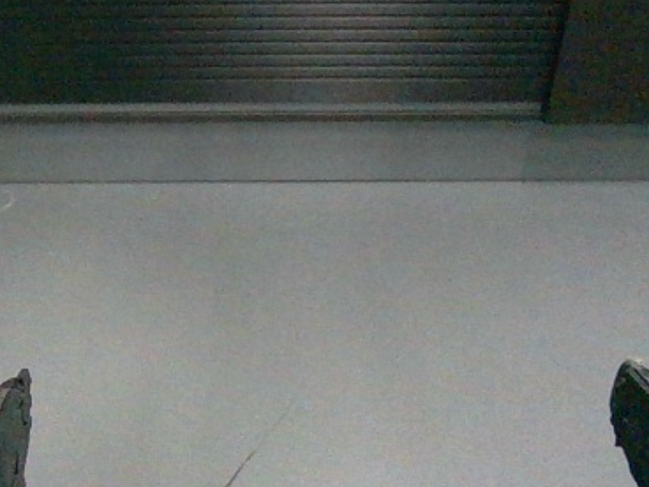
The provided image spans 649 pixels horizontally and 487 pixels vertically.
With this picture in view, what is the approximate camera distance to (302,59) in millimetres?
1249

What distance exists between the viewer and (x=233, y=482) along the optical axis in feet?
2.627

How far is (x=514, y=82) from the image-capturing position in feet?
4.233

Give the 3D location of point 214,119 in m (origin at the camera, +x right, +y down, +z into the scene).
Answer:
(-0.206, -0.232, 1.302)

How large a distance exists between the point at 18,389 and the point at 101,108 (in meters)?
1.257

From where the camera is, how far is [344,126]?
137.8 centimetres

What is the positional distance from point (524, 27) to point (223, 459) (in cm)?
87.7

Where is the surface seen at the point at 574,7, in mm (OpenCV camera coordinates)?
(408, -390, 1210)

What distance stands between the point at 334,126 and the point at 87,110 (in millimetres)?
468

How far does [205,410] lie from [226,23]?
0.672m

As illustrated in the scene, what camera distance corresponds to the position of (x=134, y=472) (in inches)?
31.55

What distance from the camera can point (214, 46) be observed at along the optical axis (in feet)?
4.021

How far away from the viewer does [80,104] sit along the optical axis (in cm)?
126.2

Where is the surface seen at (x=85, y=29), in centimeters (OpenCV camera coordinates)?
(-41.6, -37.5, 119.2)

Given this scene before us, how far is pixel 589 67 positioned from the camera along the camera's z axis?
1.264 m

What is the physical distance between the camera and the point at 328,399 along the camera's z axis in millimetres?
924

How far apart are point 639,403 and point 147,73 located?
4.071ft
